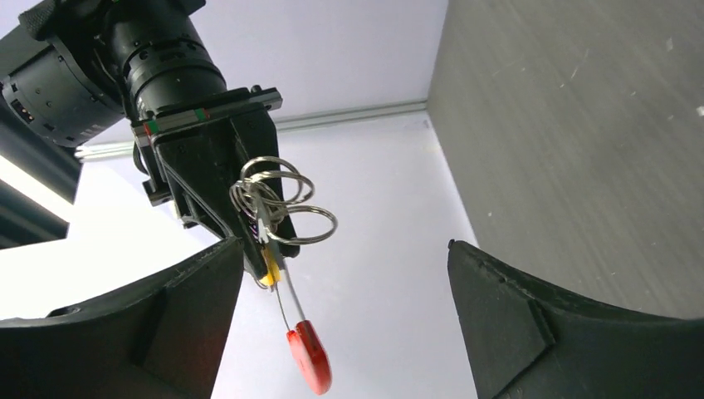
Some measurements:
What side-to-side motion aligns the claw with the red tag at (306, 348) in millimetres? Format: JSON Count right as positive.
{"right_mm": -17}
